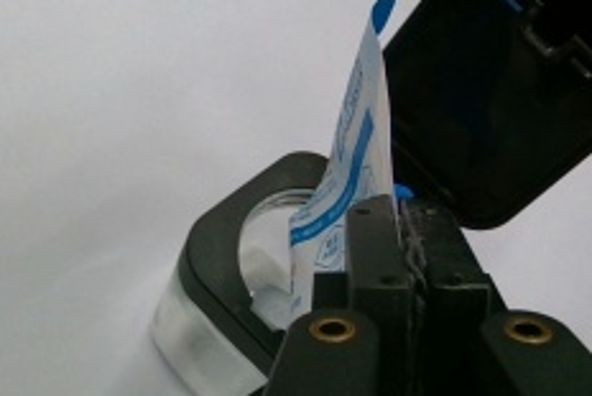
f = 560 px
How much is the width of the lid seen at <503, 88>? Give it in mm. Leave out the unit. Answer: 75
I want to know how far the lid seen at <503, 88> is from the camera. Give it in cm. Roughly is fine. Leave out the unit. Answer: 18
